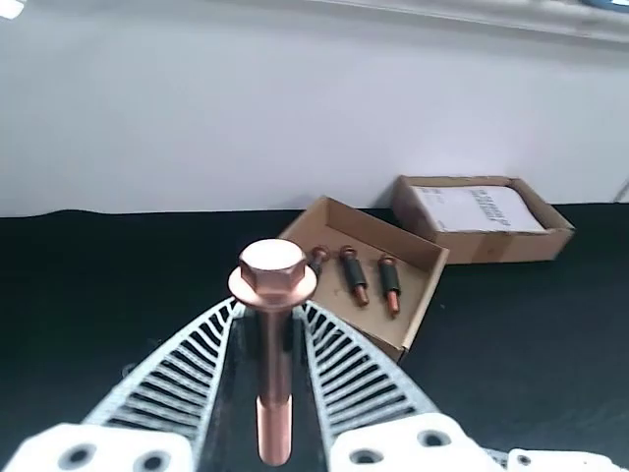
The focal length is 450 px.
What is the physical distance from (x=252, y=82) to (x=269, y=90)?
0.84 inches

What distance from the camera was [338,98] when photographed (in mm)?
505

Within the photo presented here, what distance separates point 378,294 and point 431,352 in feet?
0.263

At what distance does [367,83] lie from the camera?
1.657 feet

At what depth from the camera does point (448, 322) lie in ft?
1.612

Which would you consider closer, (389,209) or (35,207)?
(35,207)

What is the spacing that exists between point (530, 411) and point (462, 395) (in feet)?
0.235

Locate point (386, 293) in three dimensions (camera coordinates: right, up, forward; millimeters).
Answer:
(86, -67, 482)

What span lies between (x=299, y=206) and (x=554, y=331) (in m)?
0.341

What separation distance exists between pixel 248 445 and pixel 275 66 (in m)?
0.352

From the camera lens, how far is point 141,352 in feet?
1.166

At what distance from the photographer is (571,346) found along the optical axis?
513mm

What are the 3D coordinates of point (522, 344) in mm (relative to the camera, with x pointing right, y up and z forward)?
(238, -125, 496)

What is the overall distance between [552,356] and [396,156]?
0.971 ft

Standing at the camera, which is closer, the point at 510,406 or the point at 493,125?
the point at 510,406

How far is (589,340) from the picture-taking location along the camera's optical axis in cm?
52.8

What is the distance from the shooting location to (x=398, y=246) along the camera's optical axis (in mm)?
537

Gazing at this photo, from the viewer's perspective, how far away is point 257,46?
0.440m

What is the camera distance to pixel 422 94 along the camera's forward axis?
1.766ft

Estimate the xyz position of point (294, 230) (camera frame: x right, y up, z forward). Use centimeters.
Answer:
(-1.4, 0.1, 49.0)
